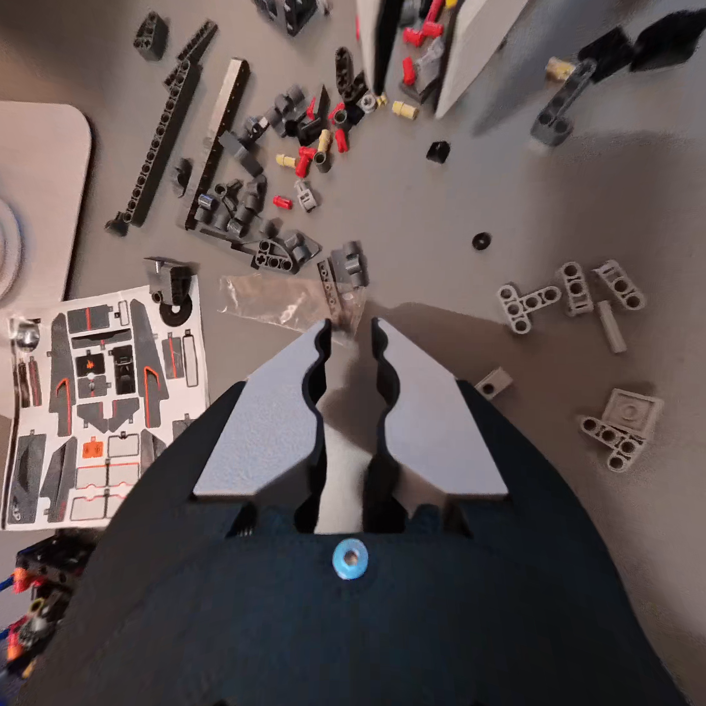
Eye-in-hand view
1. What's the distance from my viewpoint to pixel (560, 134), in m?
About 0.130 m.
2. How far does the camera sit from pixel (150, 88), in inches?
About 7.6 in.
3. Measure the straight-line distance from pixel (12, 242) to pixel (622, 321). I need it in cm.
About 37.6 cm.
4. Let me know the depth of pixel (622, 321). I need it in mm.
About 130 mm.
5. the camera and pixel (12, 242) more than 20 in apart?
No.
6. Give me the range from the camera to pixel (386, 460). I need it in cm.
About 7.1 cm.
